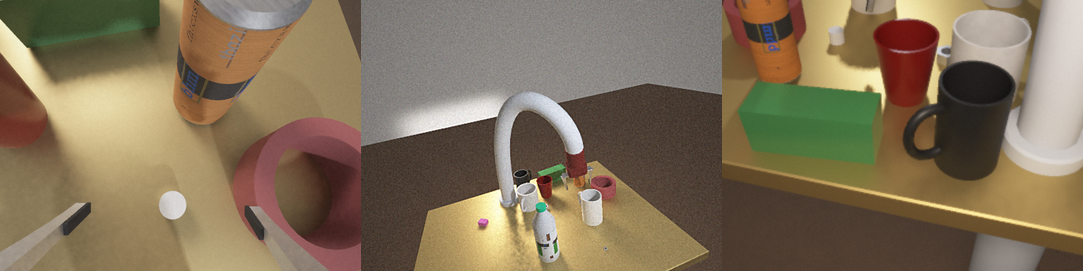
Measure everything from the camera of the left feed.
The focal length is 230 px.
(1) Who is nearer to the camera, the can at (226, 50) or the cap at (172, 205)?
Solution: The can.
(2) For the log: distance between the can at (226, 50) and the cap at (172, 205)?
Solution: Approximately 0.120 m.
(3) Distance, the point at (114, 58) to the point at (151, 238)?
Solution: Approximately 0.165 m.
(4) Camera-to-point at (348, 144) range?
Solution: Approximately 0.170 m.
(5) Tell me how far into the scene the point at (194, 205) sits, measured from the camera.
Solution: Approximately 0.197 m.
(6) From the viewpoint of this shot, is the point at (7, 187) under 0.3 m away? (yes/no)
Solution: Yes.
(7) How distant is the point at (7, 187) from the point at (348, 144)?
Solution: Approximately 0.265 m.
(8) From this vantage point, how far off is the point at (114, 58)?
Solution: Approximately 0.224 m.
